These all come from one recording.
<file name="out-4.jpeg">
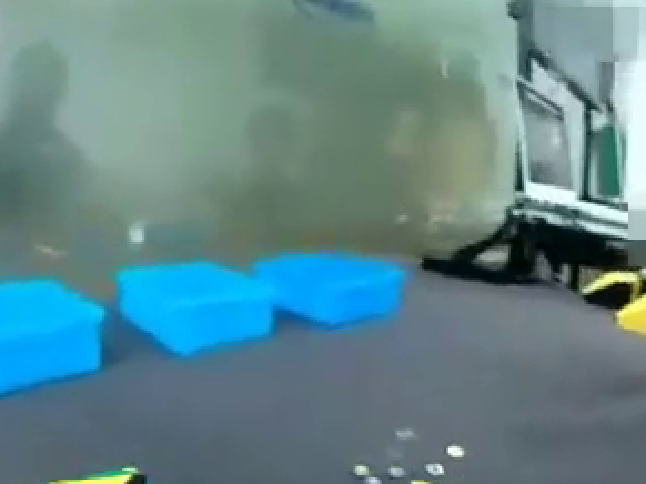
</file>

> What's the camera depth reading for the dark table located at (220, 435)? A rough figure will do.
Around 0.28m.
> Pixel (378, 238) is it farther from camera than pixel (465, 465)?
Yep.
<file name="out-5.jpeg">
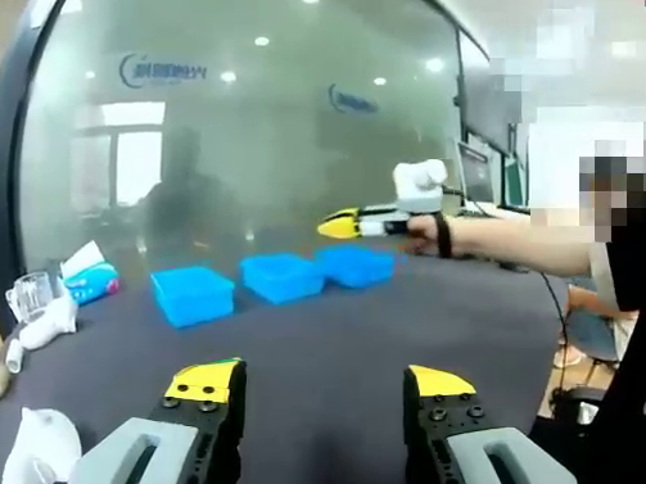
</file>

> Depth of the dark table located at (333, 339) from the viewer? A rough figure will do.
Around 0.35m.
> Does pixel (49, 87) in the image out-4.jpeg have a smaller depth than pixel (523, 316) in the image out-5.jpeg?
Nope.
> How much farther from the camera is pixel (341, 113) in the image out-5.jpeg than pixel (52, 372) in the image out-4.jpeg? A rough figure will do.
0.52m.
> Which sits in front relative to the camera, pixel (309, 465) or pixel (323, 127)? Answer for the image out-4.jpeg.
Pixel (309, 465).
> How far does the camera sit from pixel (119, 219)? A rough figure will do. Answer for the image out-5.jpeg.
Around 0.51m.
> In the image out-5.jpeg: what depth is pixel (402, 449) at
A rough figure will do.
Around 0.16m.
